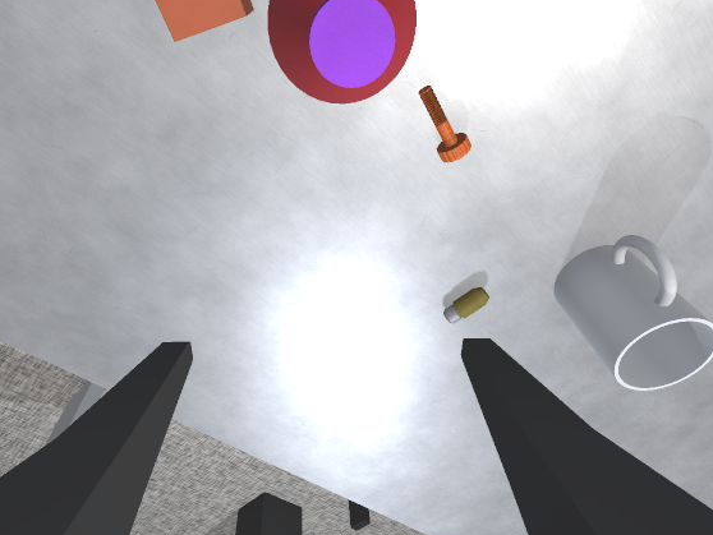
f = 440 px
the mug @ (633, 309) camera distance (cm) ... 35.2
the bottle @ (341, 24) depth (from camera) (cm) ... 14.8
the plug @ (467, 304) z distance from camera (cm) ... 41.8
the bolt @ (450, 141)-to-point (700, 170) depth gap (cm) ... 5.5
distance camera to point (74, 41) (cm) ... 27.7
